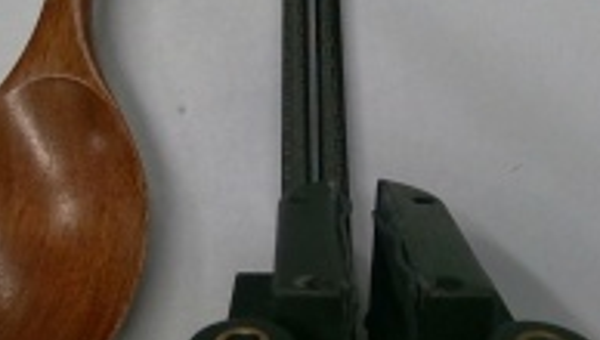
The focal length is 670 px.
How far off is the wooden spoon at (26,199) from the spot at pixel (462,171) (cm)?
Estimated: 7.6cm.

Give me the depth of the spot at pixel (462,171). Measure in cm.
Somewhere near 12.0cm.

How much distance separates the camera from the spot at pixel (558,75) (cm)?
About 12.5cm.

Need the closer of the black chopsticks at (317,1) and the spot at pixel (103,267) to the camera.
The spot at pixel (103,267), it seems.

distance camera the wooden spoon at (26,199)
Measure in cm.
I'd estimate 11.3cm.

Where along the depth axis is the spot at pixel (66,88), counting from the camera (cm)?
Somewhere near 11.9cm.

